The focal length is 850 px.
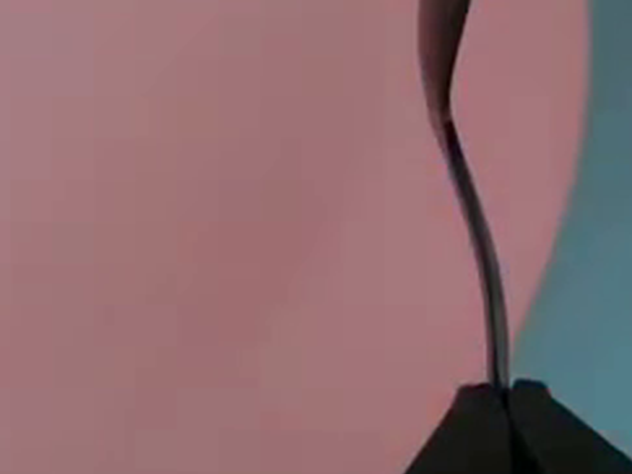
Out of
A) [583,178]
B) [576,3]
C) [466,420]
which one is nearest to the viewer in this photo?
[466,420]

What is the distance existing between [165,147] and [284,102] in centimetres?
2.7

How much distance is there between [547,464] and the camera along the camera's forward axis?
0.251 feet

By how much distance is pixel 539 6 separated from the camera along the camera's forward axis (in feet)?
0.563

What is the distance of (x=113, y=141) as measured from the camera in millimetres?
184

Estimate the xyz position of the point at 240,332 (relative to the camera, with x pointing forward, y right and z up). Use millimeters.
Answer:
(188, -16, -21)

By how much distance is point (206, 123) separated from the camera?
18.5 centimetres

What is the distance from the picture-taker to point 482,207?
178mm

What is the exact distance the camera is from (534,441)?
0.269 feet

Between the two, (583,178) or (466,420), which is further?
(583,178)

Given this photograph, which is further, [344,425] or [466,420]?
[344,425]

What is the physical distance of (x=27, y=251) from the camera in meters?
0.186

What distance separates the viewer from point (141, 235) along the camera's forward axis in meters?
0.187

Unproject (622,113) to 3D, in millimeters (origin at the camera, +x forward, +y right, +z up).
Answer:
(191, 72, 29)

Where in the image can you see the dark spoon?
(448,14)

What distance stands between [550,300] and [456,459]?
127 mm

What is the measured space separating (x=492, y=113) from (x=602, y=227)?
4.4 centimetres

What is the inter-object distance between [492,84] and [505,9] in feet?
0.051
